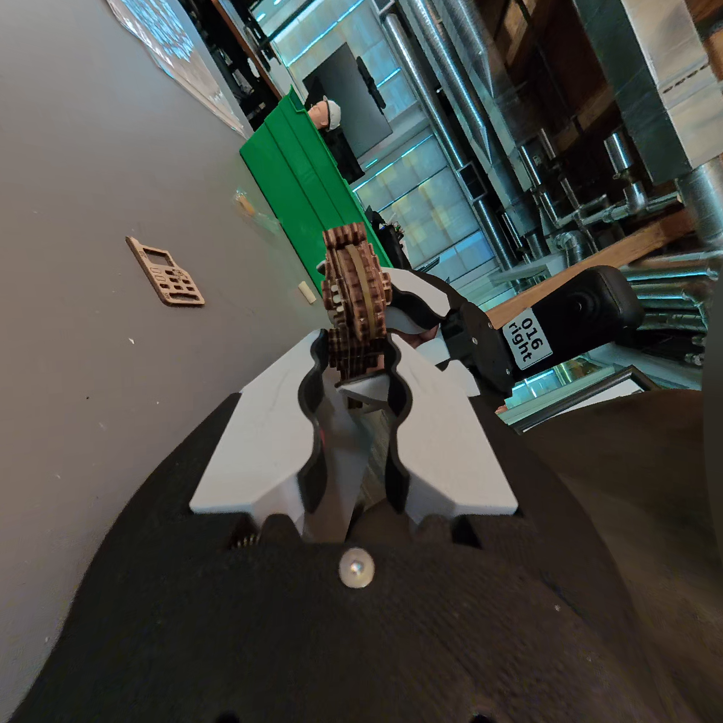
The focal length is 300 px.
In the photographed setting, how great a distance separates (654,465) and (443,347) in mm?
159

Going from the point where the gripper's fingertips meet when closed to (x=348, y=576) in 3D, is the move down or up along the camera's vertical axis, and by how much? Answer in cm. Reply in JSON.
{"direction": "down", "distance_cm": 5.0}

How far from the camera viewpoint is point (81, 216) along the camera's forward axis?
5.36 inches

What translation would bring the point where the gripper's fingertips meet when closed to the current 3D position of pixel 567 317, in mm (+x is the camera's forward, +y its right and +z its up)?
(44, 133, 14)

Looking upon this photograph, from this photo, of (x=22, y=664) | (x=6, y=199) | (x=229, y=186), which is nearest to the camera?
(x=22, y=664)

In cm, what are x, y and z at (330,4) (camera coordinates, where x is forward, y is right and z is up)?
(486.7, -50.5, 572.5)

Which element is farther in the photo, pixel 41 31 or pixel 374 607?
pixel 41 31

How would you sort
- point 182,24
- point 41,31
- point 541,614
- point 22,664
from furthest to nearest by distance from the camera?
point 182,24
point 41,31
point 22,664
point 541,614

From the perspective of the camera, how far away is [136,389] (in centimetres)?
11.9

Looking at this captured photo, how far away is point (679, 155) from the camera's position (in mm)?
1854

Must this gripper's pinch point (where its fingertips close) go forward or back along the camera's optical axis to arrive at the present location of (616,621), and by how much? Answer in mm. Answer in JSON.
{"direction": "back", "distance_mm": 105}

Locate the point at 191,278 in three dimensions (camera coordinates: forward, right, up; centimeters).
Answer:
(18.5, -10.3, 5.1)

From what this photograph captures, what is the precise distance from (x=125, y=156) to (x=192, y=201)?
0.049 metres

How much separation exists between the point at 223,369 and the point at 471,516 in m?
0.150

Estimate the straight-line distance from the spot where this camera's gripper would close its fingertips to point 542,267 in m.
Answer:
4.490

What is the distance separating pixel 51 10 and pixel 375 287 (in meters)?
0.287

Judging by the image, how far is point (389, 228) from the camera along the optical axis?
61.99 inches

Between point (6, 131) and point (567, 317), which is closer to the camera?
point (6, 131)

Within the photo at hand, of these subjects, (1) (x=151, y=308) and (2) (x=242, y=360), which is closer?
(1) (x=151, y=308)

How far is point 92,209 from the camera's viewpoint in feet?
0.469

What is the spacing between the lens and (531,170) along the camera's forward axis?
12.185 ft

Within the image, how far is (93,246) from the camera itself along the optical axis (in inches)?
5.28

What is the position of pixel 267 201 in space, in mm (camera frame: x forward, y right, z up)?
(413, -127, 218)

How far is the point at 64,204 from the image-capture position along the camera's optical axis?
13.1 centimetres

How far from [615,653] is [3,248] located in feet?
0.611

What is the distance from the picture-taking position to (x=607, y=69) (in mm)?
2013

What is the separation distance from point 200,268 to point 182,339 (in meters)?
0.068
